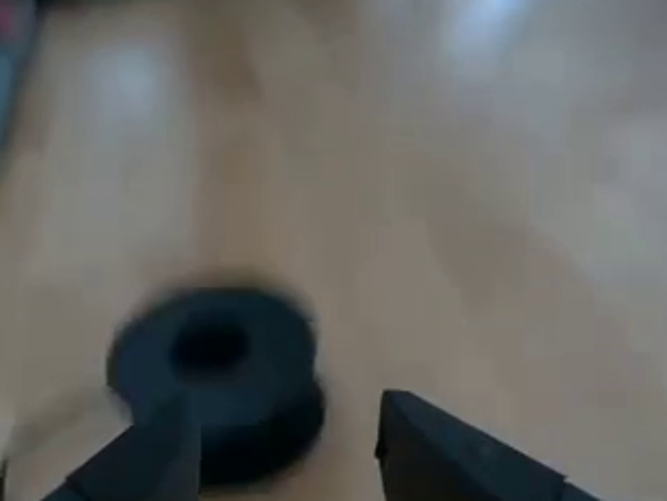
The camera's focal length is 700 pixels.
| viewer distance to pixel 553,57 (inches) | 16 |
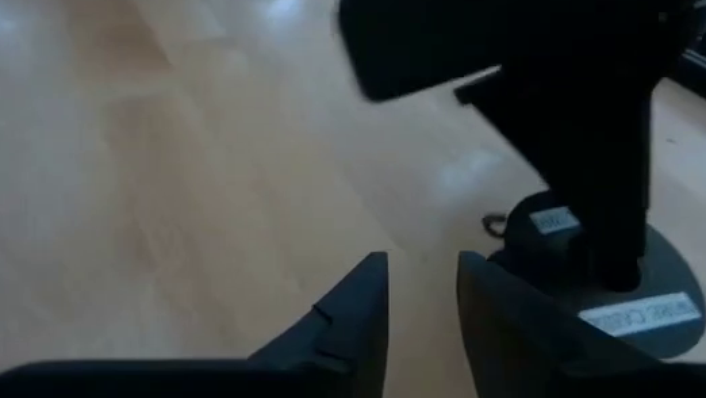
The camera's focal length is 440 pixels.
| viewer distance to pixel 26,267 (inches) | 6 |
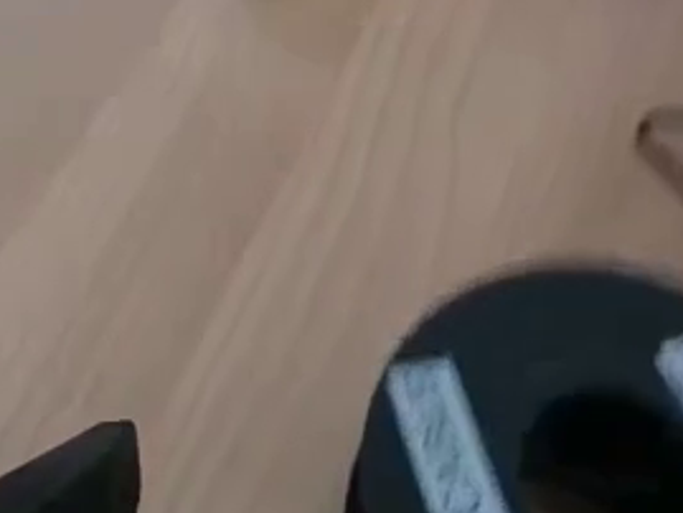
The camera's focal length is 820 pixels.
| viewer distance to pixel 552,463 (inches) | 5 |
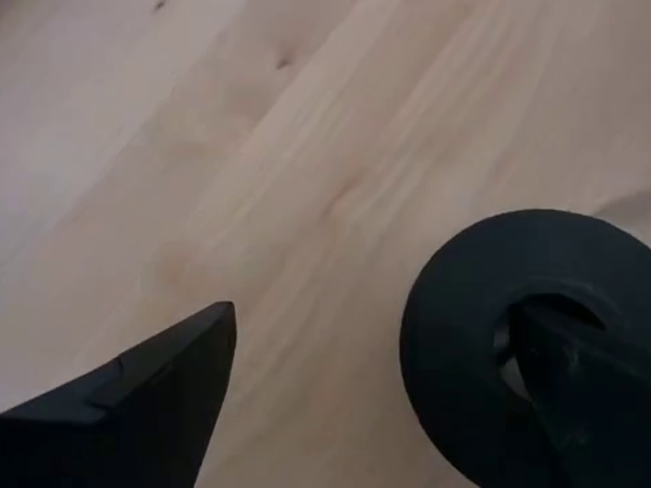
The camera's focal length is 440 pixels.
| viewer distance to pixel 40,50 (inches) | 8 |
